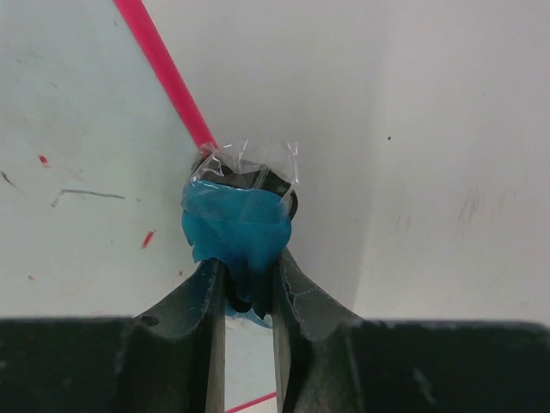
**What is the distance between the point at (421, 242) and the blue eraser located at (235, 224), measured point to point in millimeters?**
218 mm

**As seen in the photo, which lies farther from the camera: the point at (288, 125) or the blue eraser located at (235, 224)?**
The point at (288, 125)

**What is the depth value of the point at (249, 72) in millimeters?**
318 mm

**Depth to the point at (322, 246), please. Give it in millimeters.**
299 mm

**How far from the camera would you say the point at (421, 242) is in millimeters?**
295 mm

**Is the point at (440, 123) more distant from the camera than 610 mm? Write 1 for yes and 0 for no.**
0

